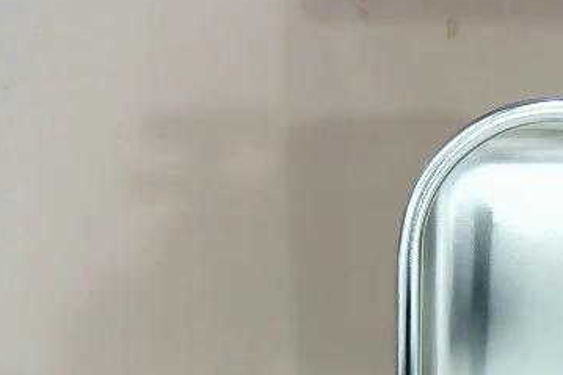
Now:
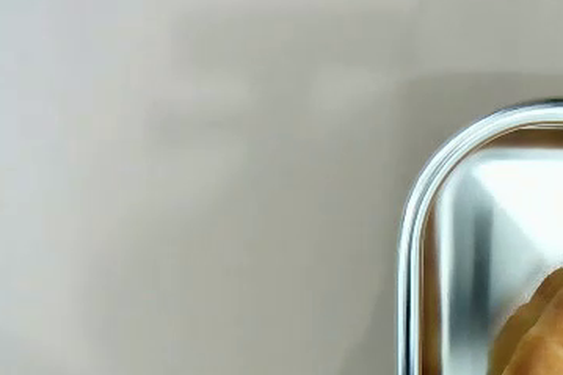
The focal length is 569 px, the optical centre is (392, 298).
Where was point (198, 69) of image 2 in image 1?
[232, 105]
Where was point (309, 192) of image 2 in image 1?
[301, 172]
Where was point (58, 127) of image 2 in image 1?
[141, 143]
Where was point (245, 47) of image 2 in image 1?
[260, 92]
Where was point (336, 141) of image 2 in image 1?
[315, 142]
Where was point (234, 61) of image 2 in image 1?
[254, 100]
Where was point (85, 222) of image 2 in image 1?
[160, 201]
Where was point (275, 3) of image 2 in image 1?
[275, 66]
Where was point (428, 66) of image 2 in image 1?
[363, 96]
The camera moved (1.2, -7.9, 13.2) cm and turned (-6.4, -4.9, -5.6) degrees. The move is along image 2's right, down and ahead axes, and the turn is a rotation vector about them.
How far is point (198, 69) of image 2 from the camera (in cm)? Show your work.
Match in image 1: (232, 105)
Lens distortion: too large to triangulate
Depth ≈ 17.8 cm
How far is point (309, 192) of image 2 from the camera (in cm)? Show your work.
Match in image 1: (301, 172)
Lens distortion: small
Corrected for the turn = (301, 172) rotated by (6.4, 4.9, 5.6) degrees = (364, 99)
Shift in y = 99 - 192 = -93 px
Pixels from centre = 99 - 298 = -199 px
Depth = (focal length · move down - pixels from centre · move ahead) / shift = (569 · (-7.9) - (-199) · 13.2) / (-93) = (-4495.1 - (-2626.8)) / (-93) = -1868.3 / (-93) = 20.1 cm
